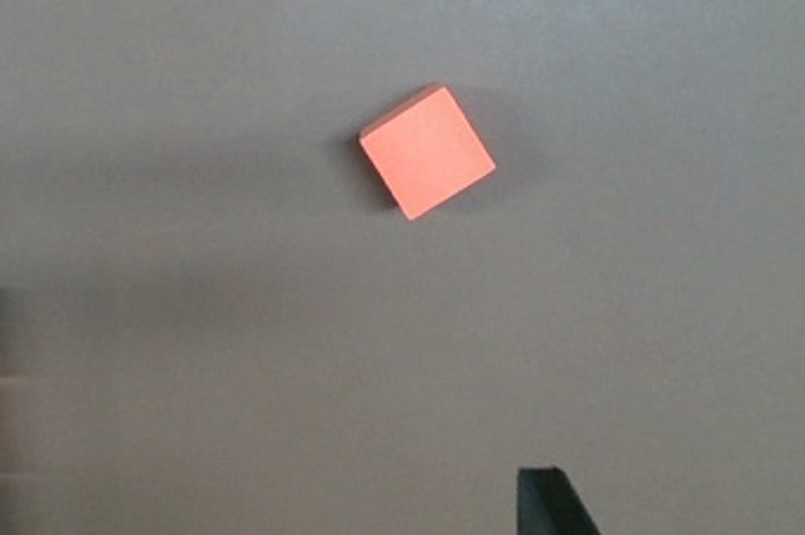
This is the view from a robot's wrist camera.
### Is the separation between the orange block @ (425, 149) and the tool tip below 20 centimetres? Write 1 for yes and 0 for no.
0

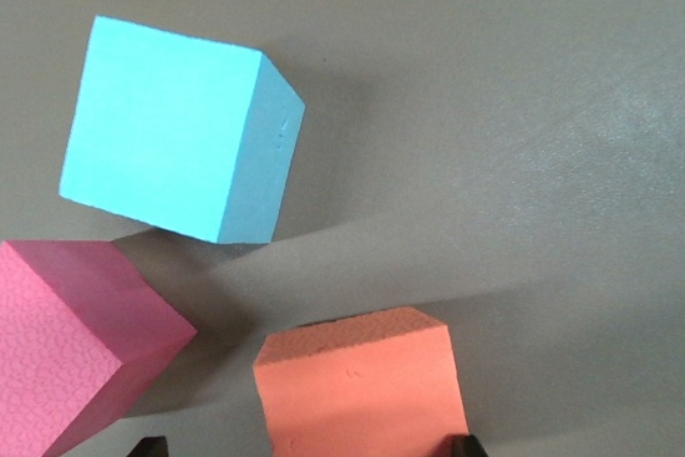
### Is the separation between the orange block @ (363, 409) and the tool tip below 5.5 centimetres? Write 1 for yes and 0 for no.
1

